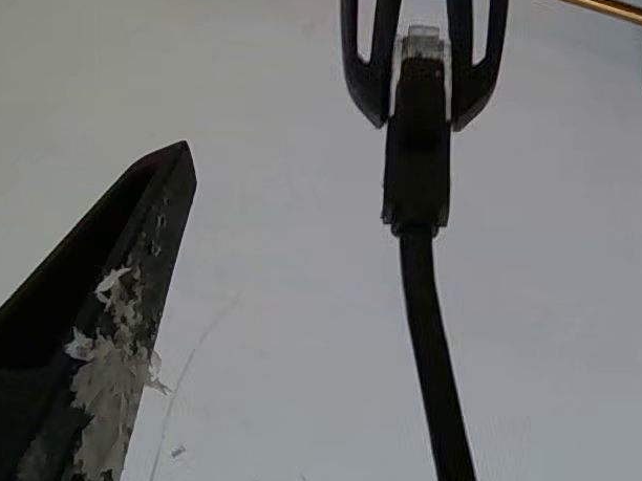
Question: distance pixel 247,119 and pixel 479,332
[1] 0.413 m
[2] 0.225 m
Answer: [2]

Question: Estimate the distance between the camera and pixel 479,332.
[1] 0.159 m
[2] 0.456 m
[3] 0.226 m
[4] 0.321 m
Answer: [2]

Question: distance camera pixel 306,26
[1] 0.325 m
[2] 0.544 m
[3] 0.194 m
Answer: [2]

Question: I want to know how far pixel 330,233 is from the camera.
[1] 0.475 m
[2] 0.931 m
Answer: [1]

